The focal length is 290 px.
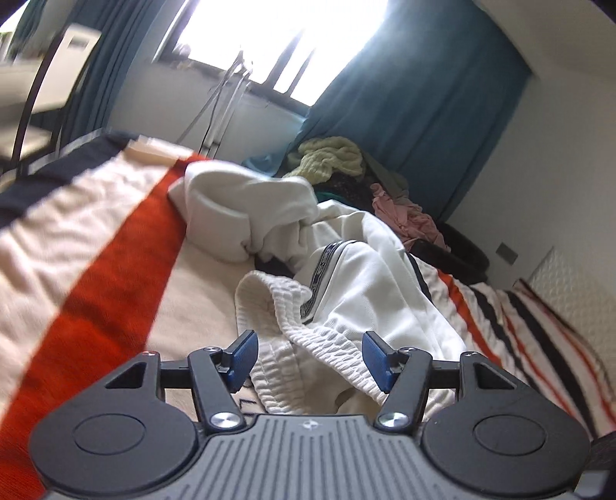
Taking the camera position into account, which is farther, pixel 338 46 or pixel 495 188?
pixel 495 188

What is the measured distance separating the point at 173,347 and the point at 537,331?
136.4 cm

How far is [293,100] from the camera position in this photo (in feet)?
5.581

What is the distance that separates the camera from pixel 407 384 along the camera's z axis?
3.01 inches

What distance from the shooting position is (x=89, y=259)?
0.233 metres

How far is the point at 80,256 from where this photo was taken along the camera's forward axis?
8.92 inches

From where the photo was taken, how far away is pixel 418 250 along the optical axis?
4.881 ft

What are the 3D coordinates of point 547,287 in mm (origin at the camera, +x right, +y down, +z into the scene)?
(1369, 121, 1264)

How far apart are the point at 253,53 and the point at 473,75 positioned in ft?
5.421

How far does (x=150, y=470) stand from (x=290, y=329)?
0.235 m

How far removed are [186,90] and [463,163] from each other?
2.123m

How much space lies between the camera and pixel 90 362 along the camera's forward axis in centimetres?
16.4

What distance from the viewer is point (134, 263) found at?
0.273m

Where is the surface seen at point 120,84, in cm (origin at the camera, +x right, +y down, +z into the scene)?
(-120.1, -114.5, 121.7)

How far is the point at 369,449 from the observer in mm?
50

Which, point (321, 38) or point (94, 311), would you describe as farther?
point (321, 38)

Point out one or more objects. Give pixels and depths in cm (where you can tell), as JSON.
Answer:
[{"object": "bed cover", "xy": [96, 277], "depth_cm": 22.3}, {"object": "ribbed elastic waistband", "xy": [277, 342], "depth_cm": 27.3}, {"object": "chair", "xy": [46, 84]}, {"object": "blue curtain", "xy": [404, 96], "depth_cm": 165.9}, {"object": "padded headboard", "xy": [569, 292]}]

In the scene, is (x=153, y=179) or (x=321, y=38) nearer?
(x=153, y=179)
